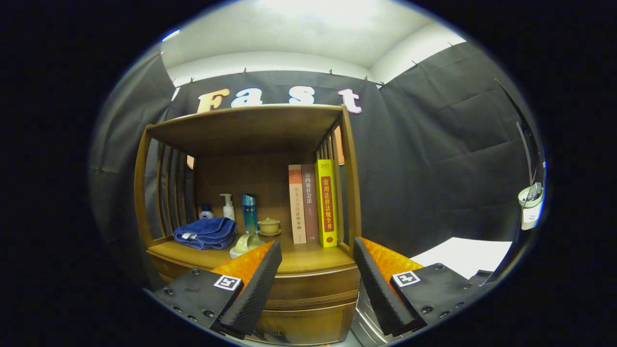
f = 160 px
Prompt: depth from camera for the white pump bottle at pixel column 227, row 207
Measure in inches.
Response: 23.4

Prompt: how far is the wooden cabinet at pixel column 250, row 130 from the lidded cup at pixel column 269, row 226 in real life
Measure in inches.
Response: 15.7

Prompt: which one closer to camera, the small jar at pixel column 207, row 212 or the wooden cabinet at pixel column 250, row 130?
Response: wooden cabinet

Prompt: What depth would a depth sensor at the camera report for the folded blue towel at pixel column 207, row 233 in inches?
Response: 15.1

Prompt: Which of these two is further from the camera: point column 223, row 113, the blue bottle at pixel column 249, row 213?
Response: blue bottle at pixel column 249, row 213

